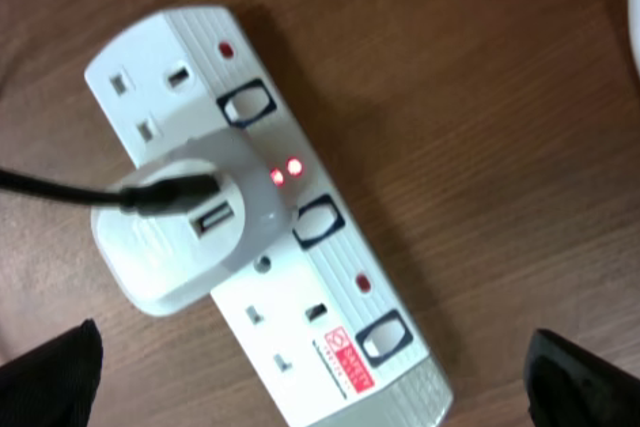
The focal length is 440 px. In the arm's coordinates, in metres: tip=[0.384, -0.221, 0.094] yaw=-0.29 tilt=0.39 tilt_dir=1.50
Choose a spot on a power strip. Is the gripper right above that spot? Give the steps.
Power strip: at (310, 305)
Spot straight below the gripper: (332, 267)
Error right in the image ≈ -0.009 m
Error up in the image ≈ -0.015 m
Image right, in the arm's axes = (cos(yaw), sin(yaw)) = (cos(-0.29), sin(-0.29)) = (0.958, -0.286)
Image up, in the arm's axes = (-sin(yaw), cos(yaw)) = (0.286, 0.958)
Move = error right × image right + error up × image up = -0.009 × (0.958, -0.286) + (-0.015) × (0.286, 0.958) = (-0.013, -0.012) m
Target = tip + move = (0.384, -0.221) + (-0.013, -0.012) = (0.371, -0.233) m
Length of the move = √((-0.013)² + (-0.012)²) = 0.018 m
Lined up (within 0.02 m)? 0.018 < 0.02, so yes
